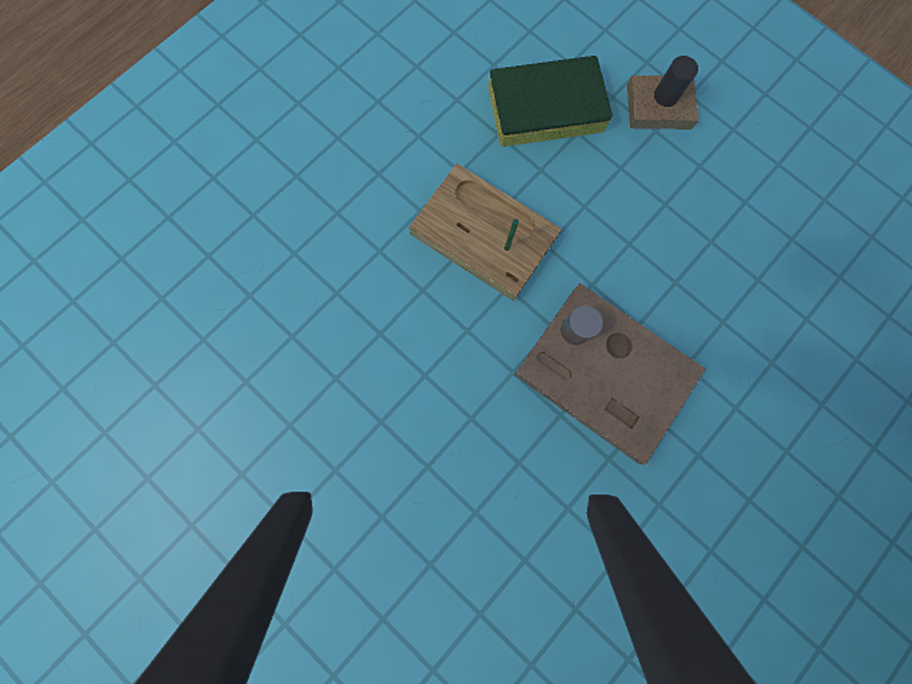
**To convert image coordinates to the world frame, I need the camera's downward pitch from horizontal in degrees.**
around 79°

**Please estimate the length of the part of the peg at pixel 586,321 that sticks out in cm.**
around 3.4 cm

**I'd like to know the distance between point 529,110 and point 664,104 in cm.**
around 14.0 cm

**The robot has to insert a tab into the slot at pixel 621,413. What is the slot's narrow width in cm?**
around 1.3 cm

